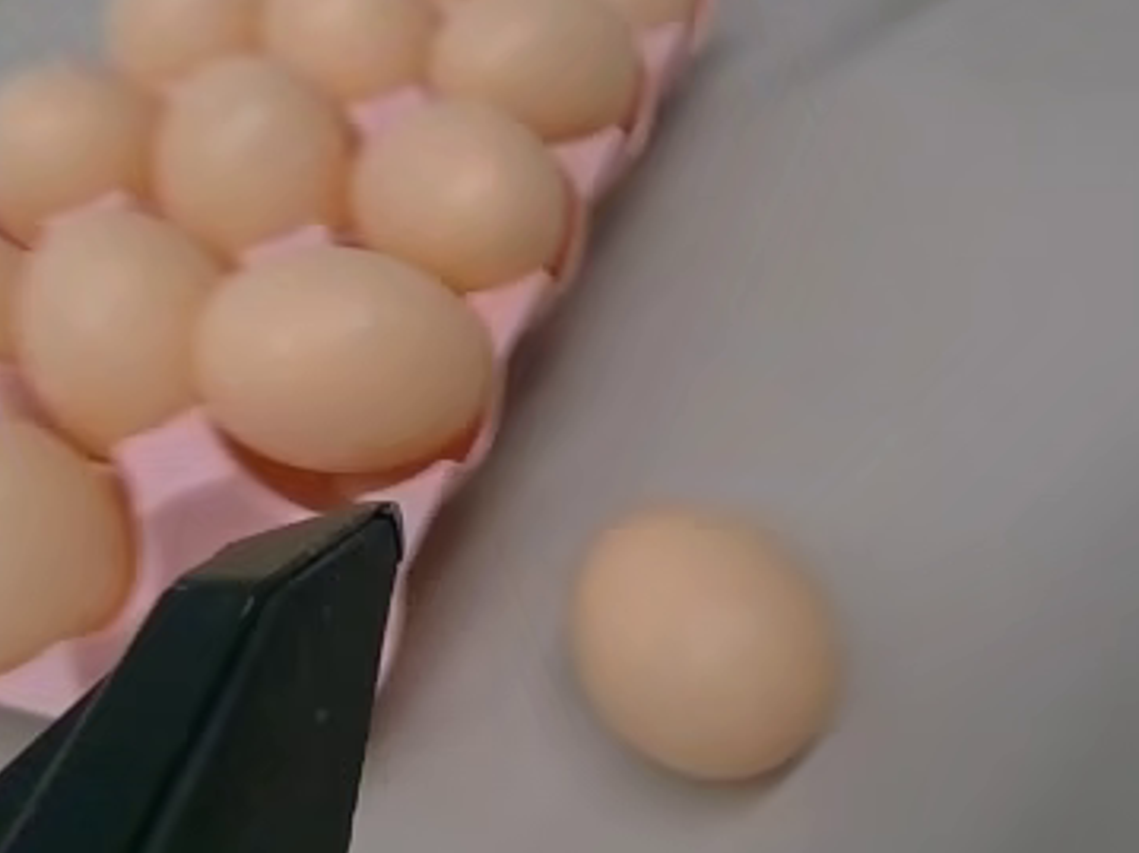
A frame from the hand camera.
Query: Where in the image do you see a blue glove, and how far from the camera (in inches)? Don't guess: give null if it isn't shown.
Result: null
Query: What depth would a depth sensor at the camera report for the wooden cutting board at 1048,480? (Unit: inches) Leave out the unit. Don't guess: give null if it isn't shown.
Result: null
Query: 1 in of clearance, enough for the egg at 702,642? Don't guess: give null if it isn't shown.
Result: No.
